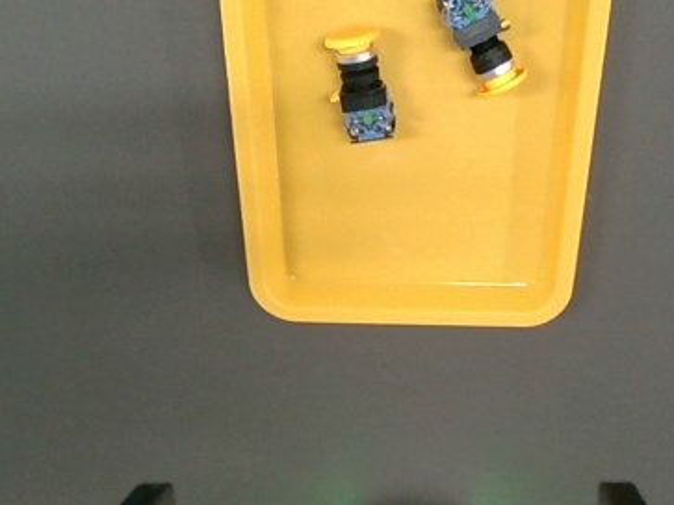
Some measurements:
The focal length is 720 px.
**Would you say the spot at x=361, y=264 is behind the spot at x=262, y=468, depth-wise, from the camera's view? Return a boolean.**
False

**The spot at x=80, y=73 is how far from the camera in centimeters? Round it. Answer in a sentence.**
I'd say 57 cm.

**Is the spot at x=268, y=127 at less than 130 cm from the camera? Return a boolean.**
True

**Tell me the distance from the viewpoint to the spot at x=15, y=99. Give it in centimeters. Round it. Answer in a sentence.**
It's roughly 59 cm from the lens.

**Tell me how far into the scene the spot at x=69, y=138 sits, measured from the camera. Give it in centimeters. Round it. Answer in a sentence.**
It's about 60 cm away.

**Is the spot at x=548, y=296 out past 30 cm from the camera? Return a boolean.**
True

